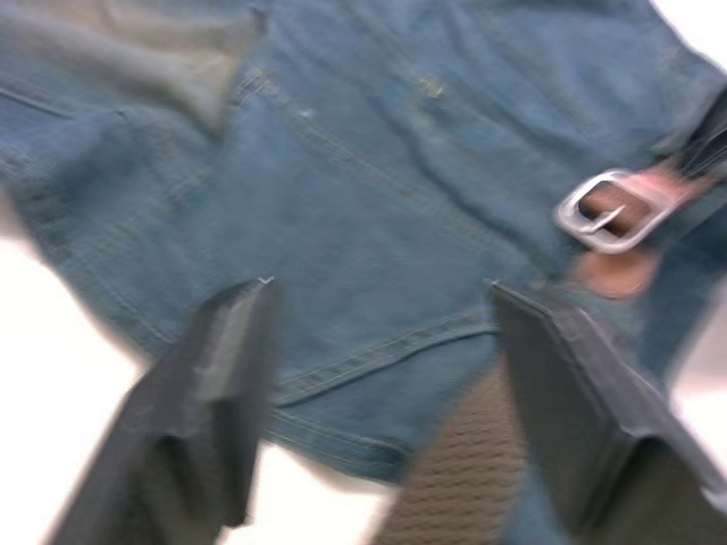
Is the buckle wider than 0.026m across? (Y/N) Y
If the denim at (x=375, y=153) marks the destination, how far should the buckle at (x=592, y=232) travel left/right, up/down and forward/back as the camera sees it? 0.112m to the left / 0.047m up / 0.025m forward
